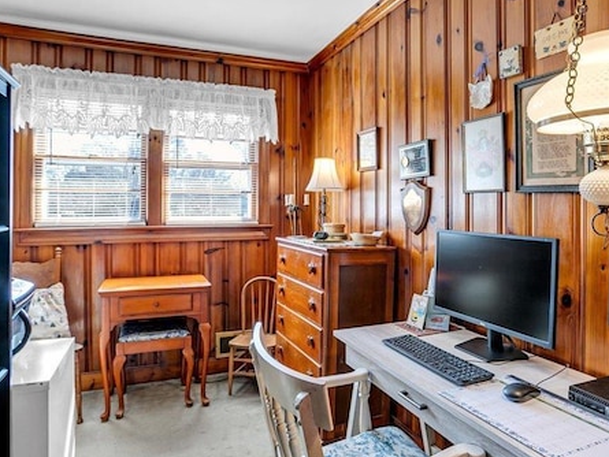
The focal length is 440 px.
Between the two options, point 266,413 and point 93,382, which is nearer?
point 266,413

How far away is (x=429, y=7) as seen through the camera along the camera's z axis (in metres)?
2.29

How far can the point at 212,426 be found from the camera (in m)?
2.80

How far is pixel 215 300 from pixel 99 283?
89 centimetres

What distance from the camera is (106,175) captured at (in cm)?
337

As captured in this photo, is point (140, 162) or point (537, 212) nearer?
point (537, 212)

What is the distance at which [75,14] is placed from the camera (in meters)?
2.90

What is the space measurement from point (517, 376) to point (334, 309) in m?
1.05

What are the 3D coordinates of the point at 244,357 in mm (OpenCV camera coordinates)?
(-468, 1009, 3499)

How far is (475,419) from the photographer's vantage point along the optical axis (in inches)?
48.8

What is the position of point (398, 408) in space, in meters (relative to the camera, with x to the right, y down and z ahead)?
(0.54, 1.03, 2.55)

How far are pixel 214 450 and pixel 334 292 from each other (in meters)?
1.13

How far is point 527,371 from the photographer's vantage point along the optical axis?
1558 millimetres

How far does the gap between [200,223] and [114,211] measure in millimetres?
651

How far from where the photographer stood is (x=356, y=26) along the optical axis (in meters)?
2.96

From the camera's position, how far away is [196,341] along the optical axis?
358 cm

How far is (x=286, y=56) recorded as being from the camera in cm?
367

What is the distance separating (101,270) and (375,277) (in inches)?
82.6

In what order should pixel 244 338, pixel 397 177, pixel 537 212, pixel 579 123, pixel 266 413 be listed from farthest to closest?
pixel 244 338 > pixel 397 177 > pixel 537 212 > pixel 266 413 > pixel 579 123

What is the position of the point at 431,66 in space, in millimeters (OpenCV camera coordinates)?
(674, -858, 2285)

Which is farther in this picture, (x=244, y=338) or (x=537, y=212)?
(x=244, y=338)

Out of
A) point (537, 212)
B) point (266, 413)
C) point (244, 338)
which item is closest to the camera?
point (266, 413)

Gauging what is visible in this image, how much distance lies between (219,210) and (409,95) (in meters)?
1.89
